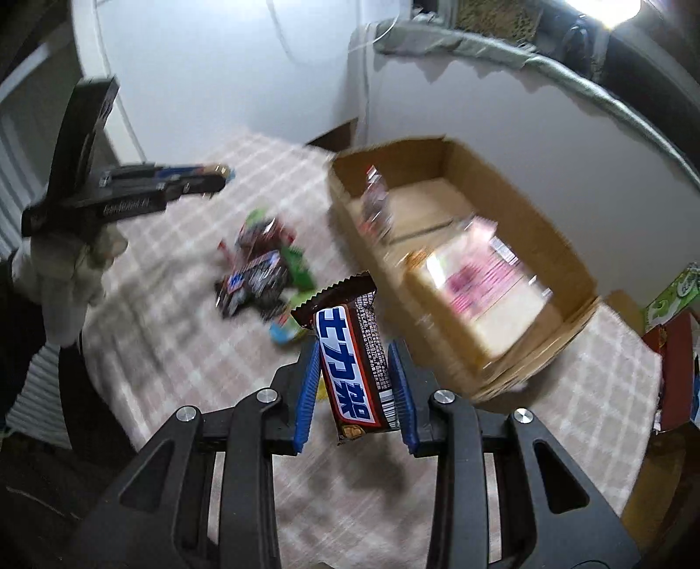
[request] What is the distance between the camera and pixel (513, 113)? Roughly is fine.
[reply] 46 centimeters
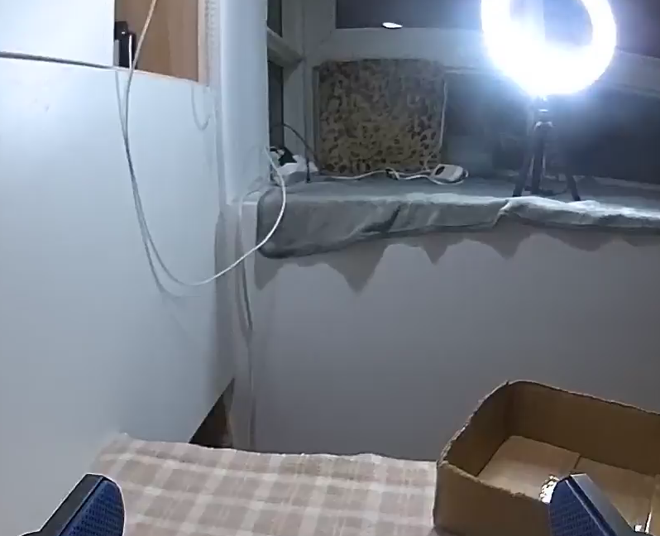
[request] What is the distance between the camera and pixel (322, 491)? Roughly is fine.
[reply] 41 centimeters
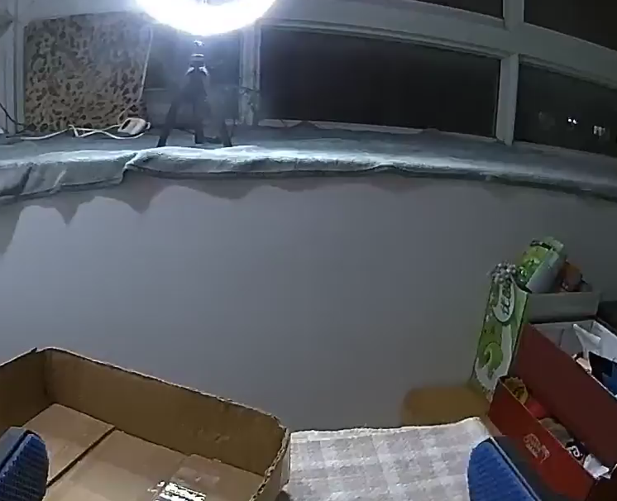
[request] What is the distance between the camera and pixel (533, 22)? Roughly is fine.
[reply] 159 centimeters
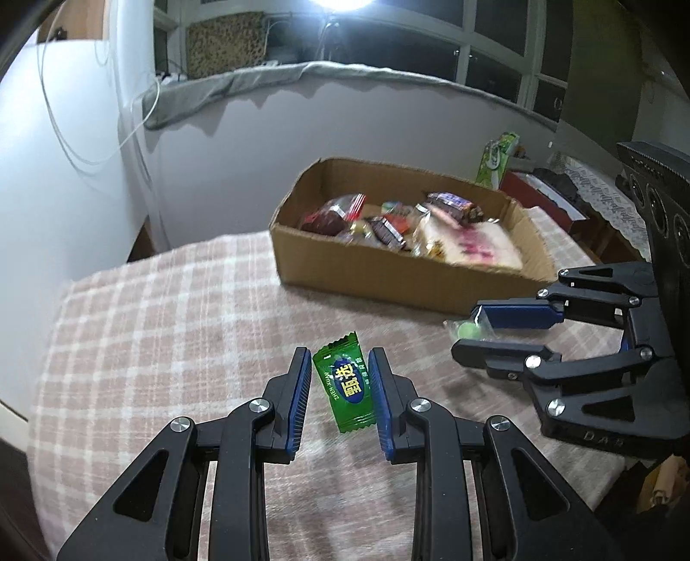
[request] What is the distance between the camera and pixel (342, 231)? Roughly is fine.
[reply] 25 centimeters
